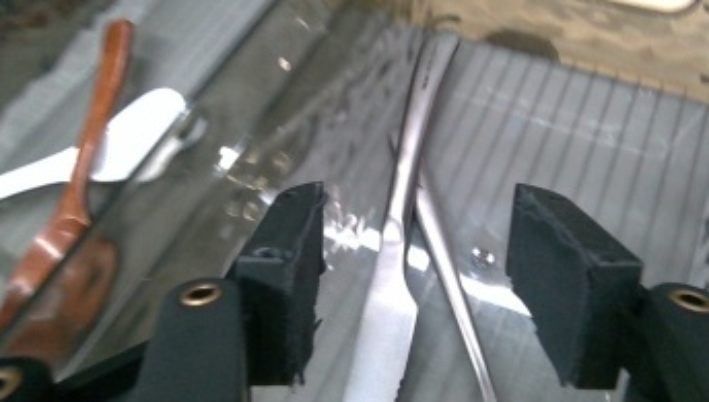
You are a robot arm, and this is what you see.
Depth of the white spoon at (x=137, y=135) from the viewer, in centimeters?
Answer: 22.4 cm
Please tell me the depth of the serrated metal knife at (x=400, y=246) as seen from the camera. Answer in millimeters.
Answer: 192 mm
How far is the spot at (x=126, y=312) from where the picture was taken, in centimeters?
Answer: 15.7 cm
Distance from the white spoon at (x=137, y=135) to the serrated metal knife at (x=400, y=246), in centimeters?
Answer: 14.1 cm
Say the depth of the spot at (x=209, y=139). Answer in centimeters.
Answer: 15.9 cm
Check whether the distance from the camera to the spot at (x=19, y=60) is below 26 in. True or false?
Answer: True
